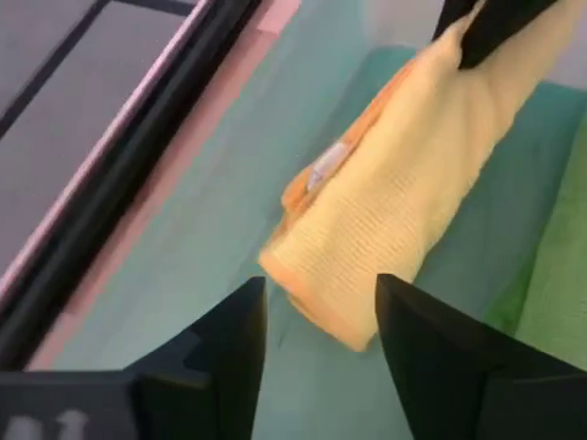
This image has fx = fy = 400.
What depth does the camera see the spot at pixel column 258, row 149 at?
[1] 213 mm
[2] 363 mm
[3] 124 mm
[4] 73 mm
1
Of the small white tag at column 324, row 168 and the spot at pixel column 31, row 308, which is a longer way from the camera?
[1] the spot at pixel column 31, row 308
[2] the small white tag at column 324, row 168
1
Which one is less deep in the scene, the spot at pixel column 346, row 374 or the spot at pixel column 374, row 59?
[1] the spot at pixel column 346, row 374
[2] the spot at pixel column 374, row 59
1
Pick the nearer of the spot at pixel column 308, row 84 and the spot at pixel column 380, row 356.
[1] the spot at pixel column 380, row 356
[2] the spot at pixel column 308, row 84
1
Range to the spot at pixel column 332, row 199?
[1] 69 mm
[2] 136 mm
2
